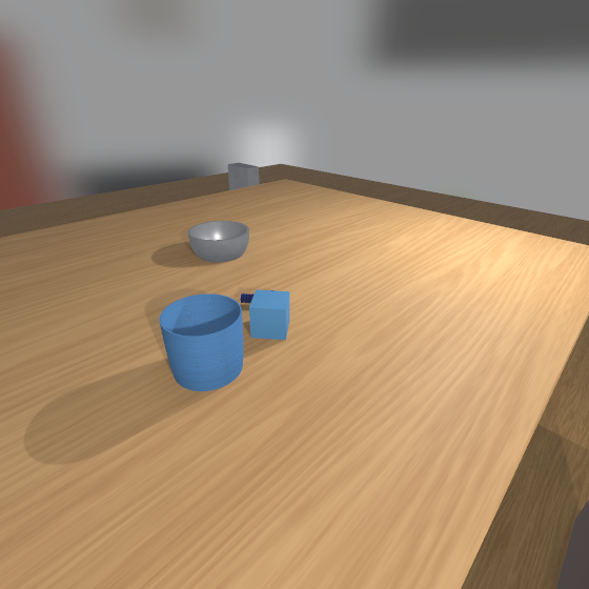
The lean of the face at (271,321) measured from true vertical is 0°.
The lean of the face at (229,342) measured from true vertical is 1°.
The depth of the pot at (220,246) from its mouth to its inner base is 1.9 inches.
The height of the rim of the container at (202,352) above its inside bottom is 3.0 inches.
